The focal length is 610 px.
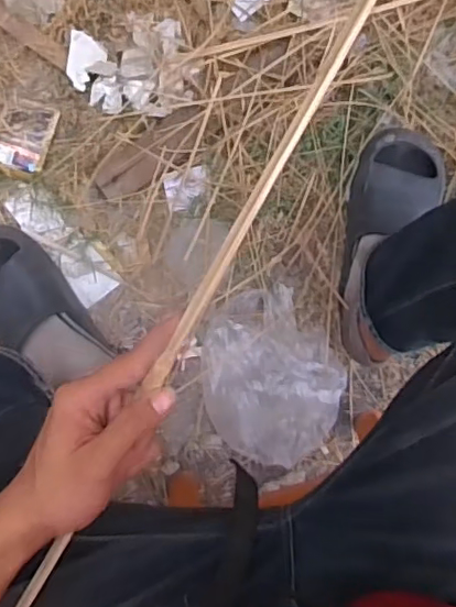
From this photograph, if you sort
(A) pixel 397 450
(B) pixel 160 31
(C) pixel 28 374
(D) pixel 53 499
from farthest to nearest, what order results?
1. (B) pixel 160 31
2. (C) pixel 28 374
3. (A) pixel 397 450
4. (D) pixel 53 499

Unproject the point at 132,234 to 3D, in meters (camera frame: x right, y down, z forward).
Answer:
(-0.129, -0.093, 0.828)

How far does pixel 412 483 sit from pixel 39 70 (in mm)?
687

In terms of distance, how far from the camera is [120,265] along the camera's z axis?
2.743 feet

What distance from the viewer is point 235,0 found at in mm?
802

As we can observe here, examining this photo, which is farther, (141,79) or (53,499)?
(141,79)

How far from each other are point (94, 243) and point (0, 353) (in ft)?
0.71

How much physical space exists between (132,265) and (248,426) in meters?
0.27

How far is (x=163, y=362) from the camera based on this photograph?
15.60 inches

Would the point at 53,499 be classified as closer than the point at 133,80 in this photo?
Yes

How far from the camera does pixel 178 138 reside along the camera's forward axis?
813 millimetres

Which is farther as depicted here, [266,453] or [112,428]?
[266,453]

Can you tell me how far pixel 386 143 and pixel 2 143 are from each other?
1.646ft

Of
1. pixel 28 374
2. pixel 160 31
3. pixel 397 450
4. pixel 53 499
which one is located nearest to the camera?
pixel 53 499

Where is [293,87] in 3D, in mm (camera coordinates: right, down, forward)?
(85, -282, 788)

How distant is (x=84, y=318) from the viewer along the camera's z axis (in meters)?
0.83

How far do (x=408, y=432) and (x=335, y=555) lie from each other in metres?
0.14

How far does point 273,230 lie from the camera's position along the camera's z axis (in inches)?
32.76

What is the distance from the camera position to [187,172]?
814 millimetres

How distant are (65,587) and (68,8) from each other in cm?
68.8

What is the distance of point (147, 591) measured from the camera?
19.77 inches

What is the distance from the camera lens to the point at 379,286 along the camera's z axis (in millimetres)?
706

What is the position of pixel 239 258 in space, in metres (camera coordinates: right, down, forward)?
(0.016, -0.062, 0.843)
